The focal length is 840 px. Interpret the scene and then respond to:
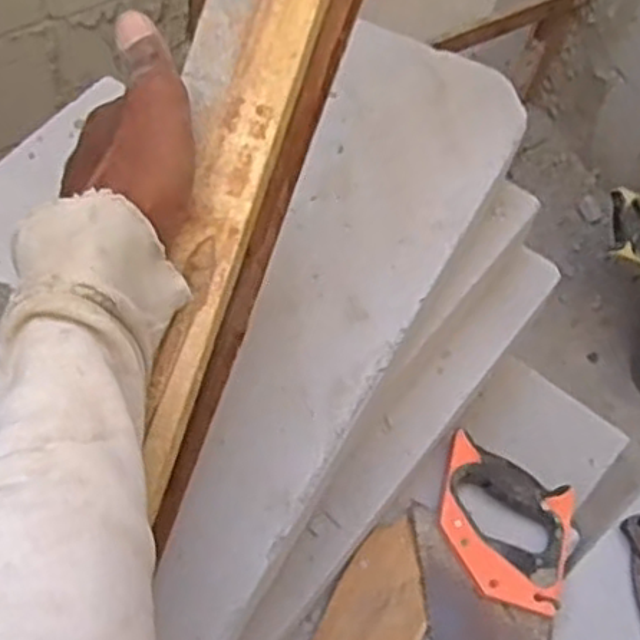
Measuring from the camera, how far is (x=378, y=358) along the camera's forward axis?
590 millimetres

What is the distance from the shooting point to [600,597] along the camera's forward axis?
755 millimetres

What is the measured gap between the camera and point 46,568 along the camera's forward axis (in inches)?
10.23

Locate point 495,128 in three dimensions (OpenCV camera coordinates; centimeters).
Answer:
(13.7, -15.0, 71.1)

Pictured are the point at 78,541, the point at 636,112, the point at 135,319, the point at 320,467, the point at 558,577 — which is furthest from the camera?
the point at 636,112

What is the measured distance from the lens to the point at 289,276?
2.038 feet

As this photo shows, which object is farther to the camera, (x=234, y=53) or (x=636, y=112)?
(x=636, y=112)

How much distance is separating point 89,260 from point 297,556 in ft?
1.28

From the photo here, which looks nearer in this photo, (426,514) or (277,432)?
(277,432)

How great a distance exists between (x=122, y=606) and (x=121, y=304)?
123 millimetres

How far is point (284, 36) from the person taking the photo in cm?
41.9

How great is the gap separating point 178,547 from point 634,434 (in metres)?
1.45

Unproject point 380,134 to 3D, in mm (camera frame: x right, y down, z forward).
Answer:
(47, -148, 705)

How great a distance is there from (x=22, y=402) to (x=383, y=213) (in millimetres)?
406

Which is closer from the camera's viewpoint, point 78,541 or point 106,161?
point 78,541

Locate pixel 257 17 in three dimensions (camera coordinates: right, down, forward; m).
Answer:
(-0.031, -0.144, 0.419)

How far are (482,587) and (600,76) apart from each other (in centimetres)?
150.0

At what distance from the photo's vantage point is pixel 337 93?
0.72 m

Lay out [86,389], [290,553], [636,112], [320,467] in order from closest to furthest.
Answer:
[86,389]
[320,467]
[290,553]
[636,112]

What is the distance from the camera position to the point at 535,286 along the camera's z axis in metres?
0.83

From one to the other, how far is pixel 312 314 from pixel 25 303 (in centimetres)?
30.5

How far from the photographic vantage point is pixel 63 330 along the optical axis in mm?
316

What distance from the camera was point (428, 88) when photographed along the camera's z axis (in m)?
0.73
